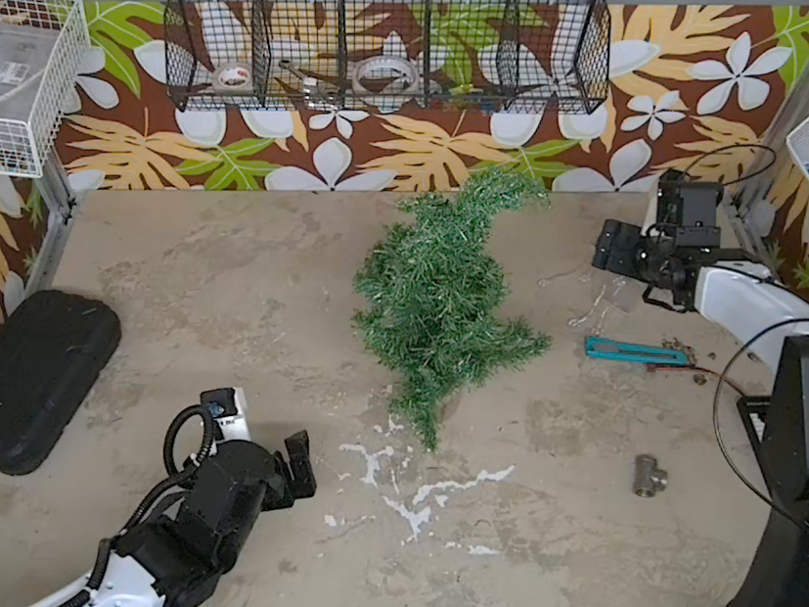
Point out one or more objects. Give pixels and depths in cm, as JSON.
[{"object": "small green christmas tree", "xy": [433, 288], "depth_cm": 70.1}, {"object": "teal battery connector tool", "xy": [613, 350], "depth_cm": 103.2}, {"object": "black oval pad", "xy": [7, 409], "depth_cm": 90.9}, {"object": "small metal pipe fitting", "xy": [649, 478], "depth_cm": 90.1}, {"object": "black wire basket", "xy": [263, 32], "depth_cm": 98.4}]
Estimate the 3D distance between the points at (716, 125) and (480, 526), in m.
0.75
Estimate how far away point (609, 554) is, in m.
0.87
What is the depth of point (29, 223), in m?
1.19
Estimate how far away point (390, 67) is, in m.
1.01
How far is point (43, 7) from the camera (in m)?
0.94
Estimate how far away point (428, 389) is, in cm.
77.6
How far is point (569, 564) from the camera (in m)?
0.86
